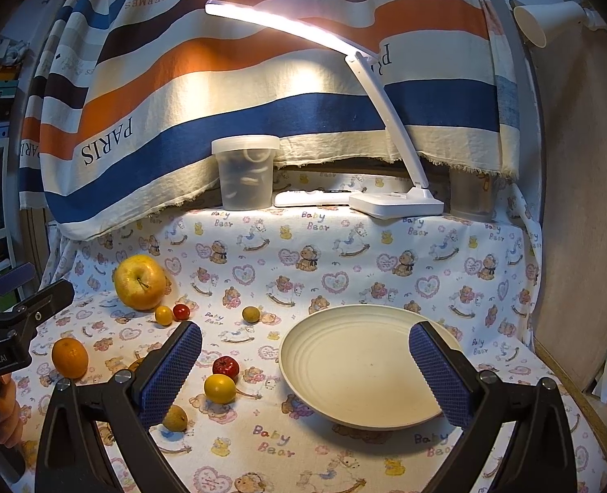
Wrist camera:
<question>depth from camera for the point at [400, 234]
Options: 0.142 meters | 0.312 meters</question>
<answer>0.312 meters</answer>
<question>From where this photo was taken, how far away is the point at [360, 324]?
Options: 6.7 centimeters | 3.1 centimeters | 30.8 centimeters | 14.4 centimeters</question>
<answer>30.8 centimeters</answer>
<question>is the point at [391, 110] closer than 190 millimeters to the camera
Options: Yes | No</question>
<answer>No</answer>
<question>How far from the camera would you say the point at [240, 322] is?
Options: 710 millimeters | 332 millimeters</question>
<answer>332 millimeters</answer>
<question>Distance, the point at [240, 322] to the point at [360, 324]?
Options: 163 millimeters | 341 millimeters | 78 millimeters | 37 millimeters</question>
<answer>163 millimeters</answer>
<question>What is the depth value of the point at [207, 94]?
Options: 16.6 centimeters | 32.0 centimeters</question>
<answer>32.0 centimeters</answer>
